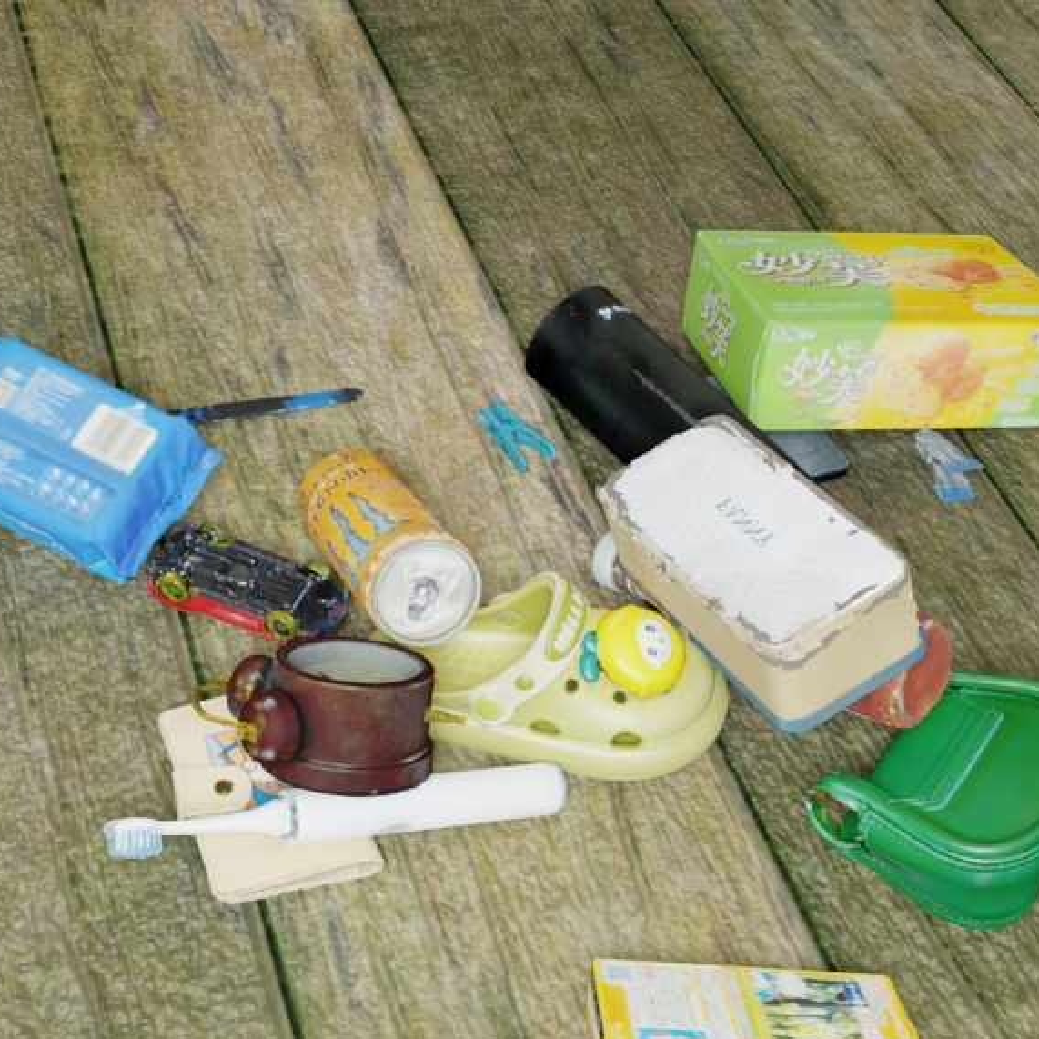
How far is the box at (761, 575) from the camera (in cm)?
80.1
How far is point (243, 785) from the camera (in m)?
0.792
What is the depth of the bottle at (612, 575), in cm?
86.6
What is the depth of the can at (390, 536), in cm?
85.7
